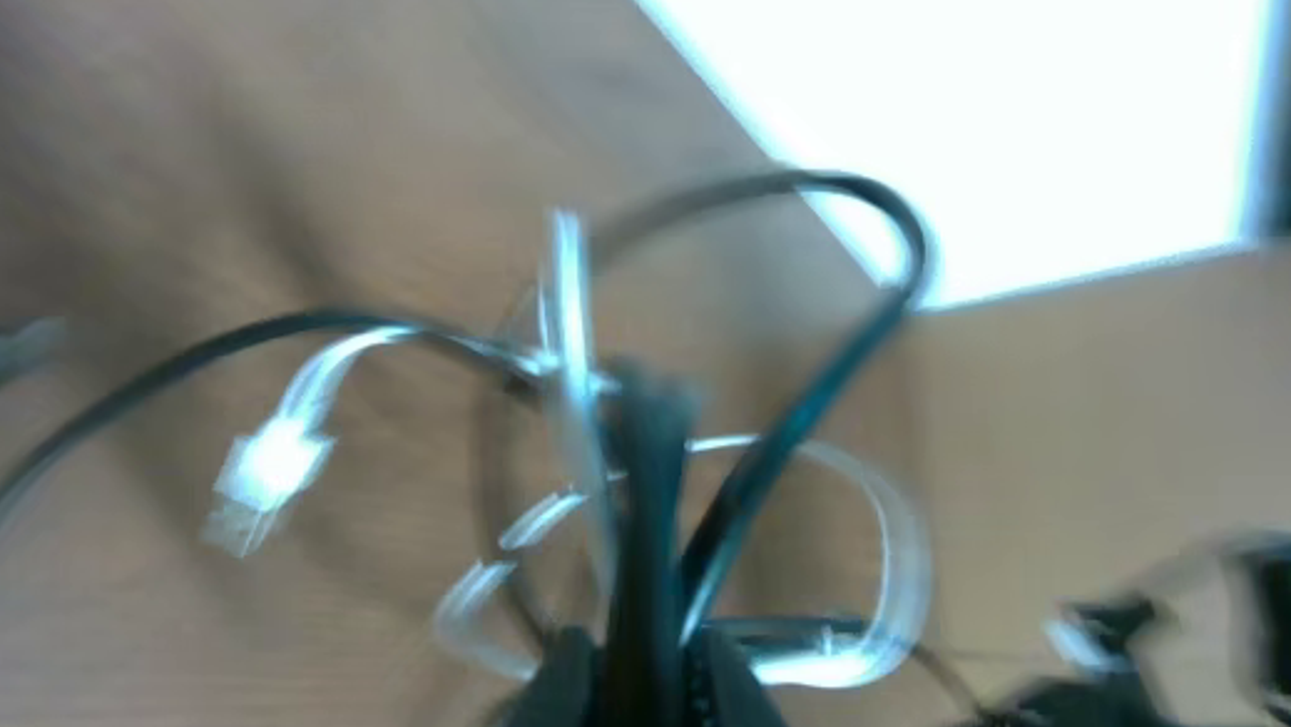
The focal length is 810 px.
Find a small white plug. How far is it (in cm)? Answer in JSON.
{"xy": [277, 456], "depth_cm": 24.5}
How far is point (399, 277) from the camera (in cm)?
29.5
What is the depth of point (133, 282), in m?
0.21
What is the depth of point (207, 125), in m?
0.24
